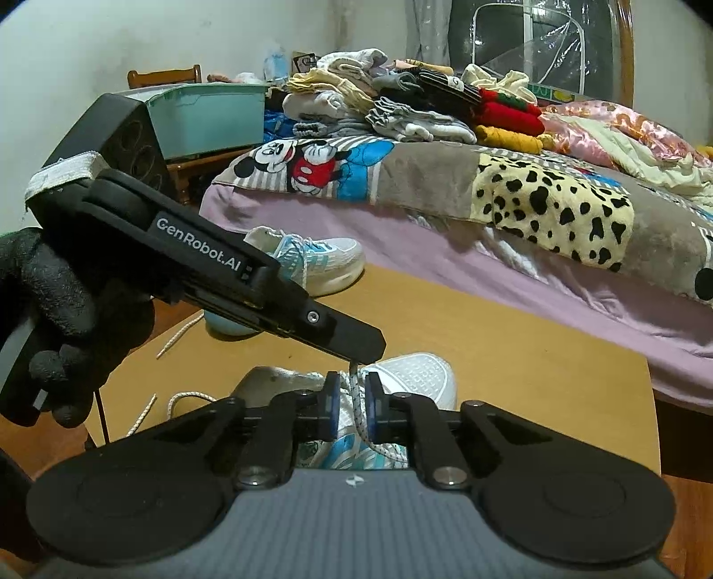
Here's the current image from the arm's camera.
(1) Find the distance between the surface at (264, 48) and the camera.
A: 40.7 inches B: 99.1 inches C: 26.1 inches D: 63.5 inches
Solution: D: 63.5 inches
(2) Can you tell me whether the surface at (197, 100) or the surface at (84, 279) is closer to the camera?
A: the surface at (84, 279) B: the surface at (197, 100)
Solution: A: the surface at (84, 279)
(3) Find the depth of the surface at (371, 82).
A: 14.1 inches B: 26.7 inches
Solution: B: 26.7 inches
